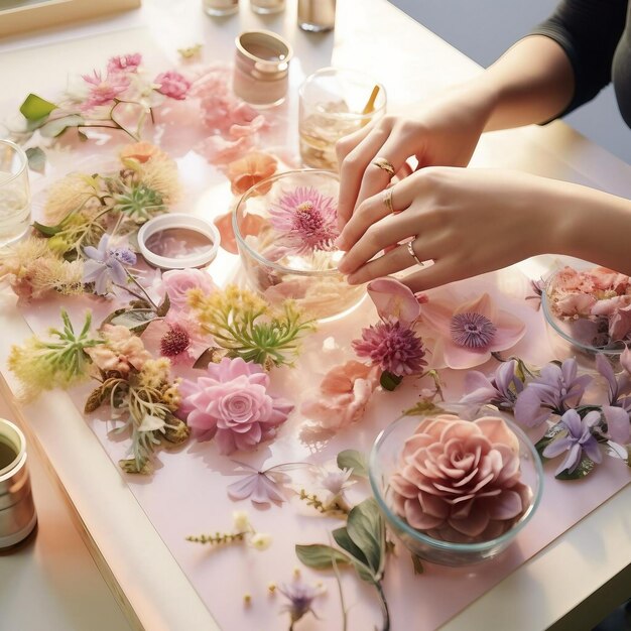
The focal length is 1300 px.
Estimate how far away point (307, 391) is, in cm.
92.3
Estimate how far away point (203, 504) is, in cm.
86.7
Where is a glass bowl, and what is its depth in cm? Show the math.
Position in the image: (442, 530)
Opposite edges: (369, 468), (530, 516)
Span in pixels = √((530 - 369)² + (516 - 468)²) = 168 px
Real span ≈ 10.7 cm
Depth = focal length · real span / span in pixels = 1300 · 10.7 / 168 = 82.8 cm
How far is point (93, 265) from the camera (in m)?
0.97
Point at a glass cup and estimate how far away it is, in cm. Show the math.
Position in the image: (335, 112)
Opposite edges: (302, 162), (363, 74)
Span in pixels = √((363 - 302)² + (162 - 74)²) = 107 px
Real span ≈ 9.1 cm
Depth = focal length · real span / span in pixels = 1300 · 9.1 / 107 = 110.6 cm
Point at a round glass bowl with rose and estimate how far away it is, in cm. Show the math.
Position in the image: (456, 482)
Opposite edges: (369, 466), (540, 496)
Span in pixels = √((540 - 369)² + (496 - 466)²) = 174 px
Real span ≈ 10.9 cm
Depth = focal length · real span / span in pixels = 1300 · 10.9 / 174 = 81.4 cm
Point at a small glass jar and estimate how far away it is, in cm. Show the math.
Position in the image: (261, 68)
Opposite edges: (260, 30), (262, 106)
Span in pixels = √((262 - 260)² + (106 - 30)²) = 76 px
Real span ≈ 6.7 cm
Depth = focal length · real span / span in pixels = 1300 · 6.7 / 76 = 114.6 cm
